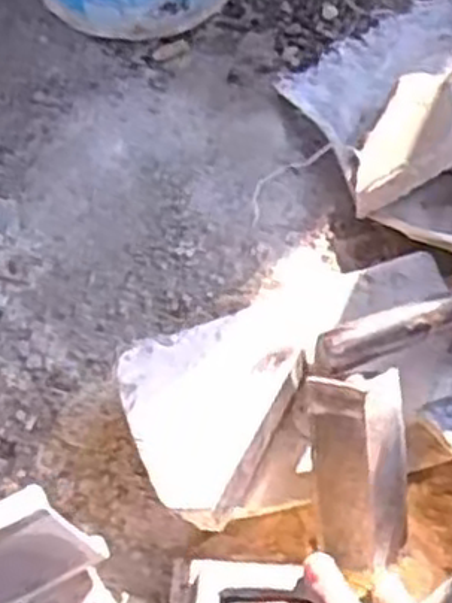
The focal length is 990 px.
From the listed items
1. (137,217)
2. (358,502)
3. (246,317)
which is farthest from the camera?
(137,217)

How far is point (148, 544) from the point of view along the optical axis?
63.1cm

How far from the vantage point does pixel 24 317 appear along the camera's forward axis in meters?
0.72

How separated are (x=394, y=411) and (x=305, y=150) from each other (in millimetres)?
268

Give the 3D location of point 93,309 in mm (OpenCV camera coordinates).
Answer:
(-93, 6, 717)

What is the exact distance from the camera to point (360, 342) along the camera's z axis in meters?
0.58

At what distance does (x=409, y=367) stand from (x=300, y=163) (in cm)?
20.8

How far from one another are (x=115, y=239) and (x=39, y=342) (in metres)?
0.10

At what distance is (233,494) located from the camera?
58.6 cm

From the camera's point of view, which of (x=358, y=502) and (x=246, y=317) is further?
(x=246, y=317)

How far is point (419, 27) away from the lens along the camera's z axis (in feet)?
2.61

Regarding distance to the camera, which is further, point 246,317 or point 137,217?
point 137,217

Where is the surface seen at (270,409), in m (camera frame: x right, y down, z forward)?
(0.027, 0.064, 0.588)

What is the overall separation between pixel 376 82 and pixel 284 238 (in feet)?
0.51

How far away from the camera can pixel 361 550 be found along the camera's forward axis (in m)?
0.58

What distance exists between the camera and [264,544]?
0.62 m

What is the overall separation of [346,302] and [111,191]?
21.3cm

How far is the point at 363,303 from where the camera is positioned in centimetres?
65.7

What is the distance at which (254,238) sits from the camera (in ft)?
2.40

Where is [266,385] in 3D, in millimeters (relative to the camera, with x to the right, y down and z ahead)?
(25, 52, 609)

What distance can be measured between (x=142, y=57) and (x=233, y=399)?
1.085ft

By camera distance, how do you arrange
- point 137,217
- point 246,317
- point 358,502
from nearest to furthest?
point 358,502
point 246,317
point 137,217
